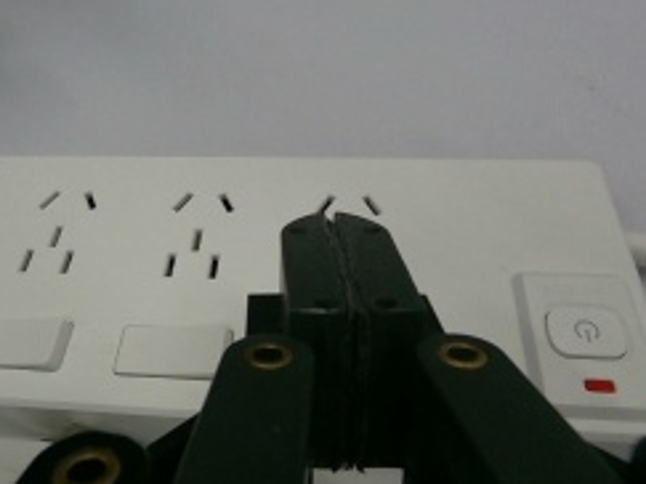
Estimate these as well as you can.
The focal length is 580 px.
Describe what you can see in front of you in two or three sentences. My dark gripper is in front of a white power strip with several slotted outlets and white switches. On the right side of the strip there is a square button with a power symbol and a small red rectangle below it. The background is a plain pale grey surface.
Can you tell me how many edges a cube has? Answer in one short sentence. A cube has twelve edges.
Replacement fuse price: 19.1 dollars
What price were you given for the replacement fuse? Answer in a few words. 19.1 dollars
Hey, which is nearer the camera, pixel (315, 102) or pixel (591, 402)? For pixel (315, 102) versus pixel (591, 402), closer to the camera is pixel (591, 402).
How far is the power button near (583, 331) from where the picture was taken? The camera's distance to the power button near (583, 331) comes out to 14.6 cm.
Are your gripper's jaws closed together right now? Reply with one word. Yes
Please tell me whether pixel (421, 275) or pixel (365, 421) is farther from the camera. Between pixel (421, 275) and pixel (365, 421), the greater distance from the camera belongs to pixel (421, 275).
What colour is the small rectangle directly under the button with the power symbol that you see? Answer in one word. Red
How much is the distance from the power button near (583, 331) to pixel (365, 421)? The Euclidean distance from the power button near (583, 331) to pixel (365, 421) measures 8.7 cm.
